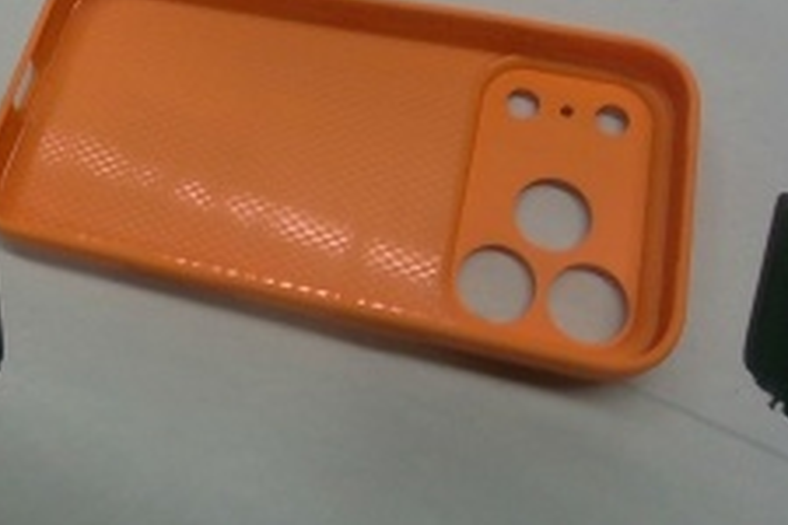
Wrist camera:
| the orange case measured length | 15.7 cm |
